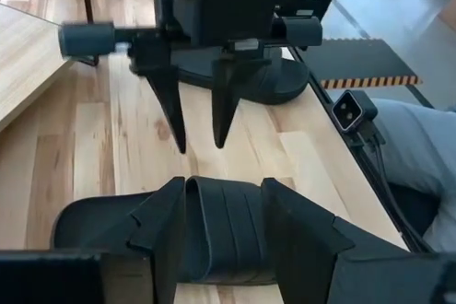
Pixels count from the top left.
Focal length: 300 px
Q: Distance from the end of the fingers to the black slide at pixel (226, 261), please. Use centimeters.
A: 17.1 centimeters.
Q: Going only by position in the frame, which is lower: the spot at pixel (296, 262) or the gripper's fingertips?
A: The spot at pixel (296, 262).
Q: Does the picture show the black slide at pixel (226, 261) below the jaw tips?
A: Yes.
